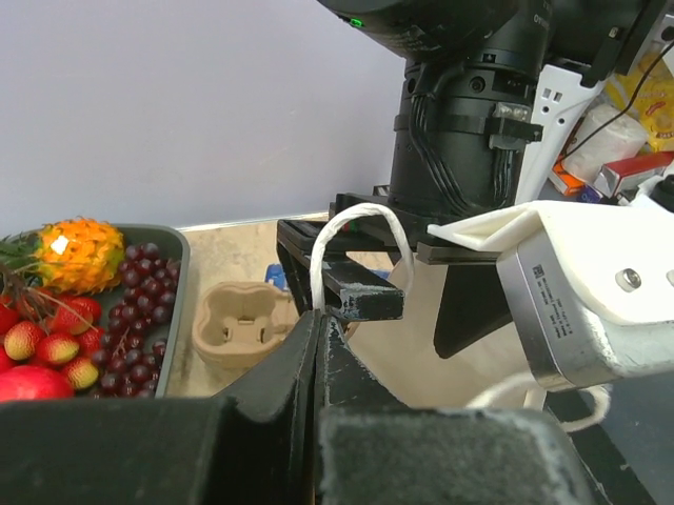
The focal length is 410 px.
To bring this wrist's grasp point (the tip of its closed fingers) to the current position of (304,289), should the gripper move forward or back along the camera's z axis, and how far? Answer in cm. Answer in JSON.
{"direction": "forward", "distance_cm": 5.9}

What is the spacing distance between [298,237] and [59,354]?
15.79 inches

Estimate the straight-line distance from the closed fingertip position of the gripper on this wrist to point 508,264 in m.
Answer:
0.07

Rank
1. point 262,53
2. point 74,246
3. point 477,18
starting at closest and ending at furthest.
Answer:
point 477,18, point 74,246, point 262,53

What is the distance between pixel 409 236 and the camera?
0.16m

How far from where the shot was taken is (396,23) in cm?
11.5

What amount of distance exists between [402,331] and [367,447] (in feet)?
1.07

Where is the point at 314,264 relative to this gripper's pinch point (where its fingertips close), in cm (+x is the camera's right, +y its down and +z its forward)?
(-0.3, -2.1, 0.6)

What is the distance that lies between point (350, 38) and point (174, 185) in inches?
14.33

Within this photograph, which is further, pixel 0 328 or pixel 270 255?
pixel 270 255

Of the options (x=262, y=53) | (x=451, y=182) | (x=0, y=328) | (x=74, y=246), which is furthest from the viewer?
(x=262, y=53)

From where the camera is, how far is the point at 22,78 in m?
0.52

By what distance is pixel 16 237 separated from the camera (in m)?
0.55

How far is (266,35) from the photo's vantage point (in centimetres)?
55.9

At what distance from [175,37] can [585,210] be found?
583 millimetres

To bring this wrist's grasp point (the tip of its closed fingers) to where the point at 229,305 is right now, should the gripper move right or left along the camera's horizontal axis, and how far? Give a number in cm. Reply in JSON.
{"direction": "left", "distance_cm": 13.6}

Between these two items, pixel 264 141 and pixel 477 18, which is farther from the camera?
pixel 264 141

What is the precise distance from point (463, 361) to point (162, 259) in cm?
45.3

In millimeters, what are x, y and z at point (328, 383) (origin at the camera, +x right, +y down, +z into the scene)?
(-3, 26, 85)

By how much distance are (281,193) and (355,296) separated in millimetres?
639

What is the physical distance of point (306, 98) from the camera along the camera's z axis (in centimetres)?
63.6

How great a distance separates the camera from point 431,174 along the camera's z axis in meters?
0.17

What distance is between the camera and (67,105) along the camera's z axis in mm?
557

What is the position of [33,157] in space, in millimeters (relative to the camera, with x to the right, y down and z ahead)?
(-453, -144, 592)

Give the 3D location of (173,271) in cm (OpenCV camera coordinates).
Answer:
(-22.8, 2.2, 54.7)

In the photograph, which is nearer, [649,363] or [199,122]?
[649,363]

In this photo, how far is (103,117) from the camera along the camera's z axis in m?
0.58
